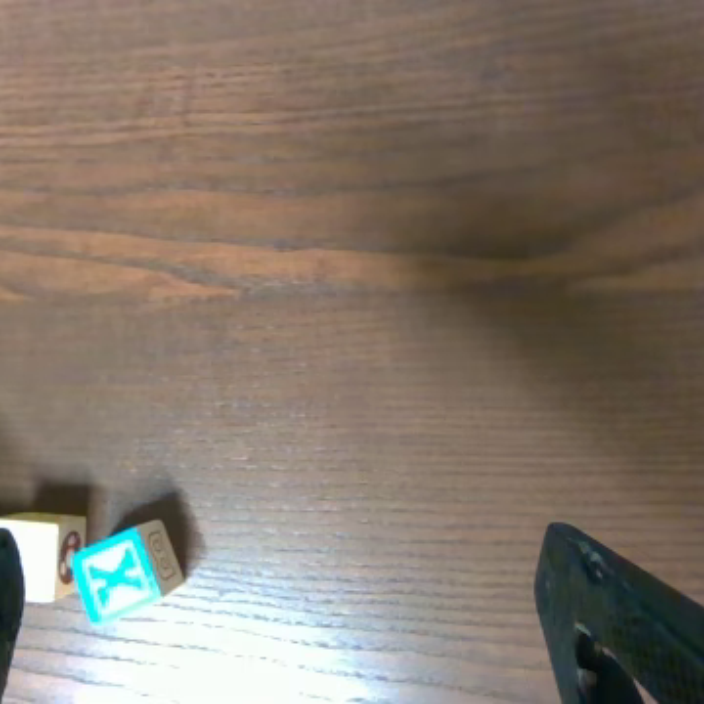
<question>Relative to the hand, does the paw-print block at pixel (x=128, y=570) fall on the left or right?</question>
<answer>From what I can see, left.</answer>
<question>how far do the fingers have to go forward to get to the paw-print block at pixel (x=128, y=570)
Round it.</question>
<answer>11 centimeters along the approach axis.</answer>
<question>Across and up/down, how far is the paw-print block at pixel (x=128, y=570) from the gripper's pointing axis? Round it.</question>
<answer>It's 5 centimeters left and 10 centimeters down in the gripper's frame.</answer>
